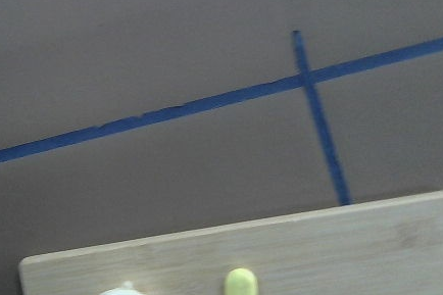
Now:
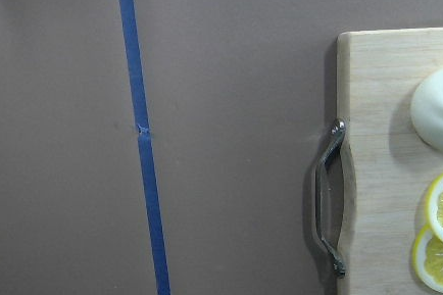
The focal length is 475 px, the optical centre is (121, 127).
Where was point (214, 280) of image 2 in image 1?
out of view
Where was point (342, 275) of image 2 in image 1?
out of view
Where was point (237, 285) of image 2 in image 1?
out of view
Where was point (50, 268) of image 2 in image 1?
out of view
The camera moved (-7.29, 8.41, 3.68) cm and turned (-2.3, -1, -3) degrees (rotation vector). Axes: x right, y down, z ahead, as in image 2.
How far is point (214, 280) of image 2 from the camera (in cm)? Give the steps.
In image 1: out of view, so can't triangulate
Depth by eye: about 36.3 cm
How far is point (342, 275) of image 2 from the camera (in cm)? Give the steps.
In image 1: out of view, so can't triangulate
Depth by eye: about 35.2 cm
